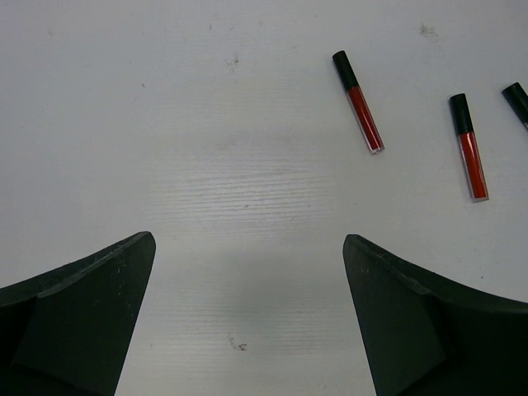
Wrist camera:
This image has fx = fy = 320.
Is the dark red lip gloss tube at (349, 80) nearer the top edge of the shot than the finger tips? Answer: yes
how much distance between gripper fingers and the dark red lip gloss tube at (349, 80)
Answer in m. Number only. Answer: 0.222
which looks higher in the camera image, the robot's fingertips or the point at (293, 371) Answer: the robot's fingertips
